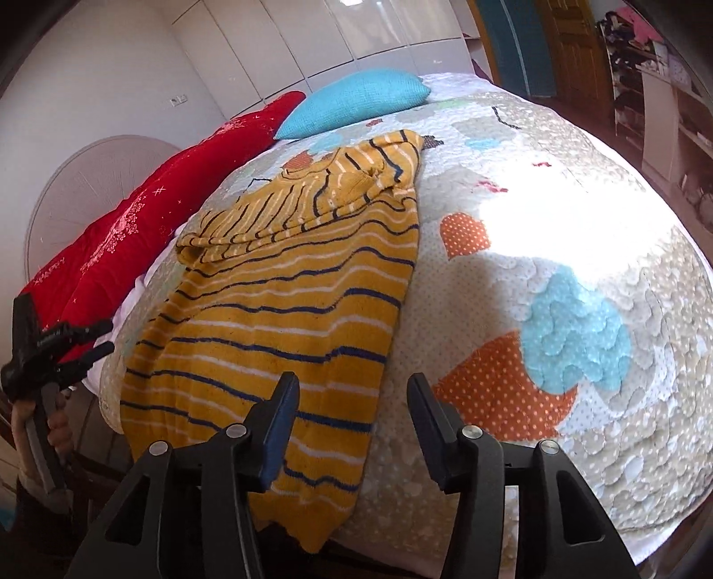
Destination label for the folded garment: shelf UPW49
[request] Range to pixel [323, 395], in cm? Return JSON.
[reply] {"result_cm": 16.2}
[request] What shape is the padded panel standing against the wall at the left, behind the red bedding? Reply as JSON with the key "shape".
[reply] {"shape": "rounded"}
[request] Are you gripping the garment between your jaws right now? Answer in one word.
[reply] No
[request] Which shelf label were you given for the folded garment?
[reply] Shelf UPW49
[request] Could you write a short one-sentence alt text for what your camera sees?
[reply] A striped knit top lies spread out on a patterned bed cover, seen past a gripper's black jaws.
